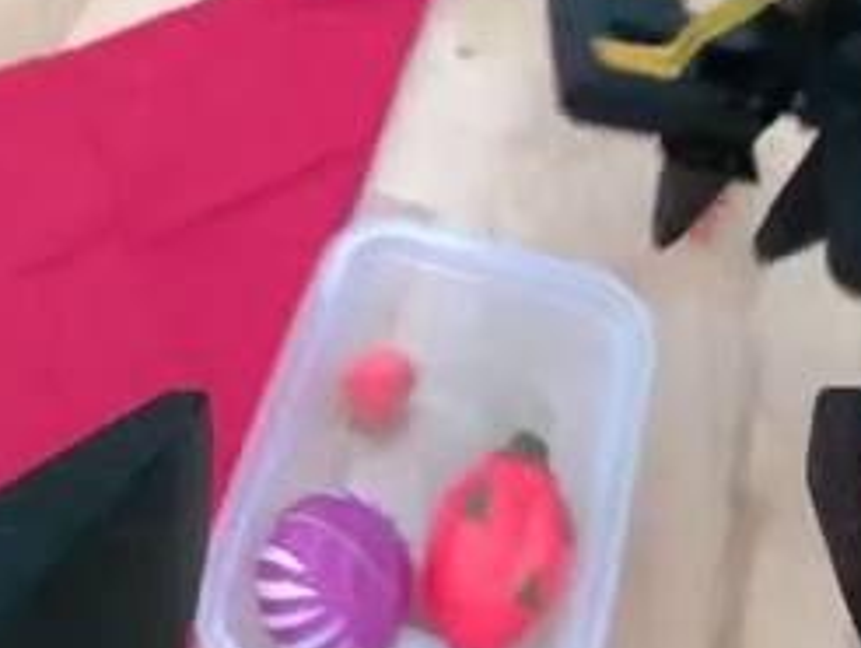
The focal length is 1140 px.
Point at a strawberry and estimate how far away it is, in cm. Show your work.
Location: (491, 555)
Opposite edges: (425, 548), (572, 548)
Size in the image = 572 - 425 = 147 px
Physical size ≈ 4.8 cm
Depth = focal length × physical size / size in the image = 1140 × 4.8 / 147 = 37.2 cm
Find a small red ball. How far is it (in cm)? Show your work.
Location: (383, 383)
Opposite edges: (379, 348), (379, 436)
Size in the image = 436 - 348 = 88 px
Physical size ≈ 3.4 cm
Depth = focal length × physical size / size in the image = 1140 × 3.4 / 88 = 44.0 cm
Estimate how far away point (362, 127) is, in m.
0.506
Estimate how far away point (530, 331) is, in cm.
45.8
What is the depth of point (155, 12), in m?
0.536
